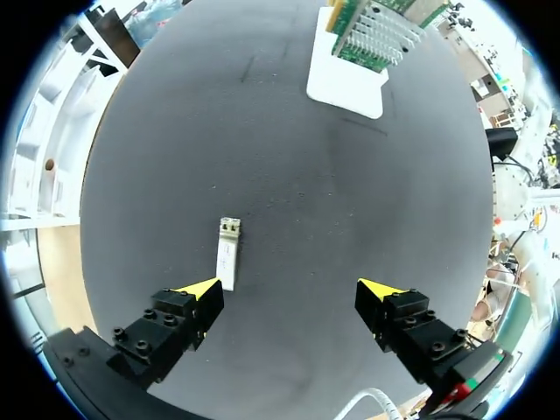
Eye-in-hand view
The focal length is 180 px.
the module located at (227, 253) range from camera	131 mm.
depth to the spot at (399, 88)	164 mm.
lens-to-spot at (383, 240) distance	156 mm.
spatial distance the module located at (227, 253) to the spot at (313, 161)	100 mm.
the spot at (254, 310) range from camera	139 mm.
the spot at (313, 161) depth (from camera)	147 mm.
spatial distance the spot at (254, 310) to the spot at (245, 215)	80 mm.
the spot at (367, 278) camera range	153 mm.
